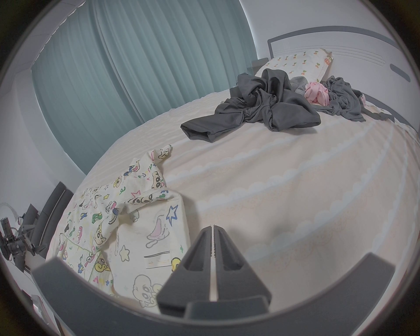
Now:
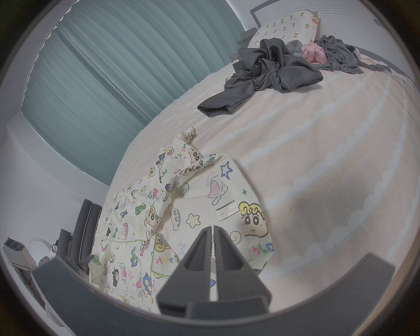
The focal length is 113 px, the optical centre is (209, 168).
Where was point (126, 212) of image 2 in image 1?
[85, 214]
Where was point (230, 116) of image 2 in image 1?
[209, 144]
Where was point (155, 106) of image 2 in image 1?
[152, 109]
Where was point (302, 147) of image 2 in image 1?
[272, 206]
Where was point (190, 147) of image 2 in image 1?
[155, 170]
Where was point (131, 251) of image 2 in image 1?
[80, 258]
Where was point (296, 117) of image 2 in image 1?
[277, 165]
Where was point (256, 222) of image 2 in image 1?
hidden
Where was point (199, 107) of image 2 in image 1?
[182, 126]
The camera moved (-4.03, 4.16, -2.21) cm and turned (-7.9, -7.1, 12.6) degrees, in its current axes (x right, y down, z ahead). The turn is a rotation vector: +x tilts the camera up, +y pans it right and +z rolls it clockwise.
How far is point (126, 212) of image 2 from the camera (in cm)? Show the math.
Match in image 1: (85, 214)
Lens distortion: too large to triangulate
Depth ≈ 31.4 cm
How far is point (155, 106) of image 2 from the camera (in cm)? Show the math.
Match in image 1: (152, 109)
Lens distortion: too large to triangulate
Depth ≈ 121.5 cm
